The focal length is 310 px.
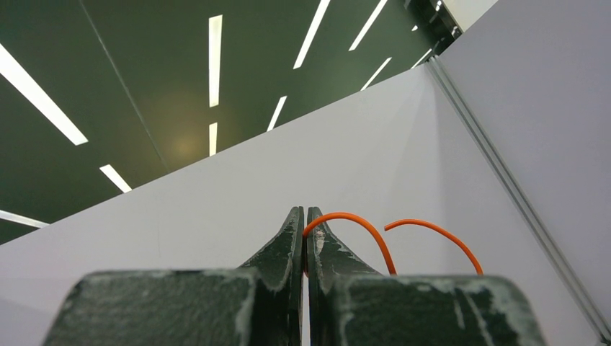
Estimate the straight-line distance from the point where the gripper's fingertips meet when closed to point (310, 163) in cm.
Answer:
62.1

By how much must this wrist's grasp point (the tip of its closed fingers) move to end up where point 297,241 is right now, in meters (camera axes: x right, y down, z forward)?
(-0.002, 0.003, -0.047)

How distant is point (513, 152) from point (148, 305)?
1049 mm

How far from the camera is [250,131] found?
106.41 inches

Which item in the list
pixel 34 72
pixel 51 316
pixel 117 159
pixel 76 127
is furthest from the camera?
pixel 117 159

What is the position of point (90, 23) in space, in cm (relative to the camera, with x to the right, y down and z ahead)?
(-98.5, -67.5, 137.8)

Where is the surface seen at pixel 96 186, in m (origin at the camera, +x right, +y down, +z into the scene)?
(-1.462, 0.083, 2.104)

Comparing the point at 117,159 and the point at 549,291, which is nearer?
the point at 549,291

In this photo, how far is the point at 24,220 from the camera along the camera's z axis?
1.943m

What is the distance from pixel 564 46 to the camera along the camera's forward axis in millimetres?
685

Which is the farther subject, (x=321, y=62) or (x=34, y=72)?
(x=321, y=62)

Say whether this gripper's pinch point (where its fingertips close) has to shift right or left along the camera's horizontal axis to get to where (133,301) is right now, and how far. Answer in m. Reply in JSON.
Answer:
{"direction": "left", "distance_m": 0.016}

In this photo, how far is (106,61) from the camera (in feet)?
5.038

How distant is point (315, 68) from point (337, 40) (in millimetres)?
278

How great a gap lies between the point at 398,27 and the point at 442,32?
1.595ft

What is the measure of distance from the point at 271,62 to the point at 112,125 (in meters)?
1.106

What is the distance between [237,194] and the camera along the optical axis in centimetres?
69.9

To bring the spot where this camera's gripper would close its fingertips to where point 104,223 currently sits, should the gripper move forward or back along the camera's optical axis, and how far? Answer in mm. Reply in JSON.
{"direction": "forward", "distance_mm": 461}

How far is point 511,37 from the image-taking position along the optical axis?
76.6cm

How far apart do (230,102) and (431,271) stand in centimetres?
190.6

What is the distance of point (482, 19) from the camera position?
2.648 ft

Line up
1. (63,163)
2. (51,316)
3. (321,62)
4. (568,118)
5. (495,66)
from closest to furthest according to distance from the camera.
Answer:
(51,316) → (568,118) → (495,66) → (63,163) → (321,62)

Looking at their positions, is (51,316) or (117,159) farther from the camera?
(117,159)

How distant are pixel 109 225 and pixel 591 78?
41.61 inches

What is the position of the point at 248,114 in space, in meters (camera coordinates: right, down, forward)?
(-0.501, -0.478, 2.512)

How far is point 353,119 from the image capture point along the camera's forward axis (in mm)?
839

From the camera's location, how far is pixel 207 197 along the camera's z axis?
67.8 cm
